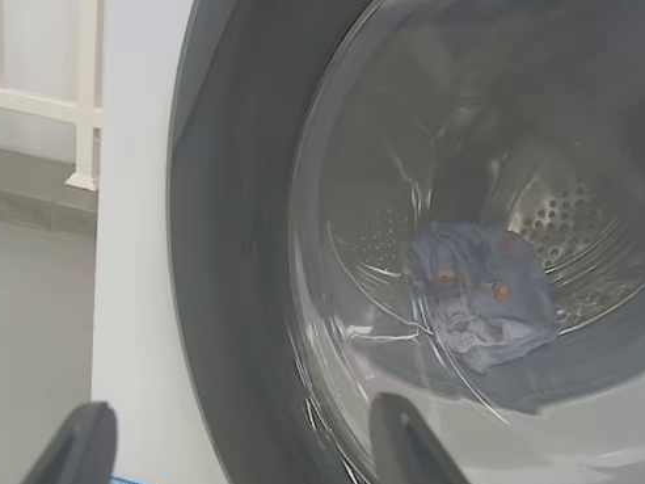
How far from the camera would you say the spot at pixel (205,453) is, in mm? about 547 mm
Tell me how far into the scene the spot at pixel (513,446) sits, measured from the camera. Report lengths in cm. about 53.3 cm
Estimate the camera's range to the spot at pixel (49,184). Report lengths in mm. about 1414 mm
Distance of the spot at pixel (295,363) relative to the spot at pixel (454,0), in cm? about 26.4 cm
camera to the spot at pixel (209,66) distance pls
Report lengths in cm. about 40.4 cm
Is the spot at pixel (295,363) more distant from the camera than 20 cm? yes
